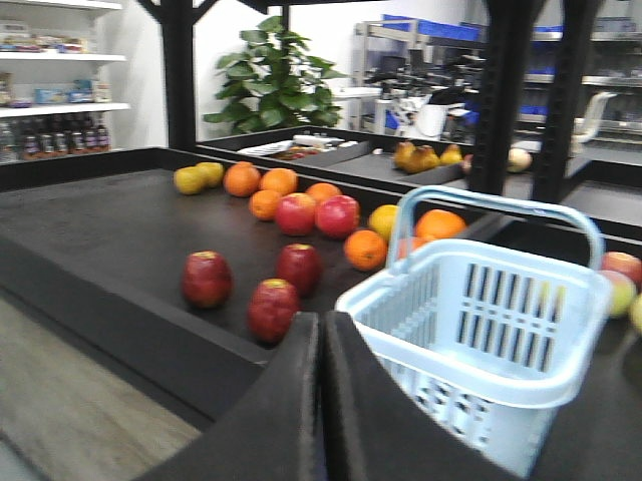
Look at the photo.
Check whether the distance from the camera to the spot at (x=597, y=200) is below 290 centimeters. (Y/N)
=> Y
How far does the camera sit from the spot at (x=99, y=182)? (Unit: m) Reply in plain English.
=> The camera is separated from the spot at (x=99, y=182) by 1.433 meters.
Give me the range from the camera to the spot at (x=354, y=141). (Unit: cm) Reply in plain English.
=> Seen from the camera, the spot at (x=354, y=141) lies at a depth of 212.5 centimeters.
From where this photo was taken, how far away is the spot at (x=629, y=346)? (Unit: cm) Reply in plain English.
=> The camera sees the spot at (x=629, y=346) at a depth of 68.5 centimeters.
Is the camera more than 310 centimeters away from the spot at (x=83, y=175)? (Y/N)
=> N
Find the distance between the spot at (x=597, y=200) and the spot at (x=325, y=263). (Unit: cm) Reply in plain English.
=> Between the spot at (x=597, y=200) and the spot at (x=325, y=263), the distance is 90.3 centimeters.
